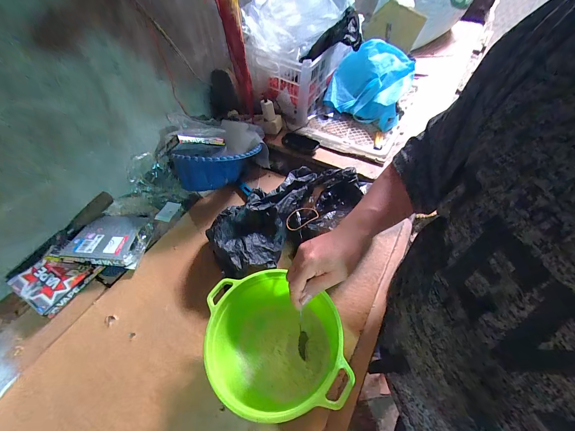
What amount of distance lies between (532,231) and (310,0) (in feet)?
2.427

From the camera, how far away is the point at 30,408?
1.413 feet

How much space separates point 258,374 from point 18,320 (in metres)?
0.522

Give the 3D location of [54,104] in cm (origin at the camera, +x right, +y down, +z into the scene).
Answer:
(-45.5, -21.7, 50.0)

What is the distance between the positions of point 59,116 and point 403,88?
865mm

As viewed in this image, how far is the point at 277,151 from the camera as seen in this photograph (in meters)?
0.802

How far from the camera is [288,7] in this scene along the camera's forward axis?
2.023 feet

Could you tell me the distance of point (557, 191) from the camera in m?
0.173

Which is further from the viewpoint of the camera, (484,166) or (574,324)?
(484,166)

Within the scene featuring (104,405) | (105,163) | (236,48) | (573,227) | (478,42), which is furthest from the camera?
(478,42)

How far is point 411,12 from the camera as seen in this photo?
1.025m

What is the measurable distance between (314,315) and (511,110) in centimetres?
40.2

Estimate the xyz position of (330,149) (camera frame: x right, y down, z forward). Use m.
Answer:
(0.126, -0.194, 0.753)

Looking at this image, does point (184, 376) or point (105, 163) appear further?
point (105, 163)

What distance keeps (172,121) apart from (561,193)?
0.769 m

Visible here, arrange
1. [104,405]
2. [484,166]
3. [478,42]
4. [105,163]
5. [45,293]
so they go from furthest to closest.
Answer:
[478,42]
[105,163]
[45,293]
[104,405]
[484,166]

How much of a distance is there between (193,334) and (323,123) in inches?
27.39

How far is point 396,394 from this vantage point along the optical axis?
19.13 inches

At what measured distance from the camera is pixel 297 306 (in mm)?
375

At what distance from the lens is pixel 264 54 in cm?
74.9

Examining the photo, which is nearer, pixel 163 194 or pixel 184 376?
pixel 184 376

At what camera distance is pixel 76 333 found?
504 millimetres

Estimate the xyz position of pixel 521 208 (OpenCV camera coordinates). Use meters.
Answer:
(0.178, -0.005, 0.195)
